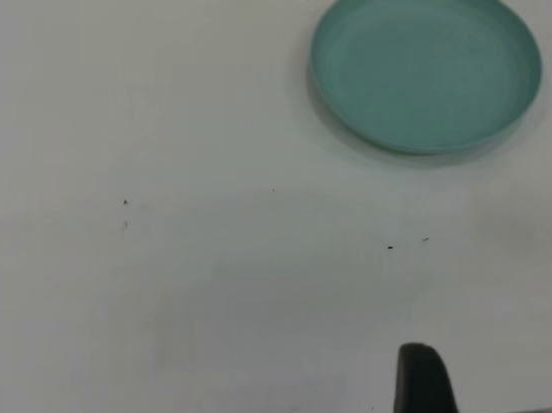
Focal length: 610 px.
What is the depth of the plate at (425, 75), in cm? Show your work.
True size ≈ 18.9 cm
Opposite edges: (313, 76), (540, 76)
Apparent size = 540 − 313 = 227 px
Depth = focal length × true size / apparent size = 610 × 18.9 / 227 = 50.8 cm
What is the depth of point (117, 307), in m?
0.449
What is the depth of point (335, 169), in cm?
50.0
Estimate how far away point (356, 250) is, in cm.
46.9
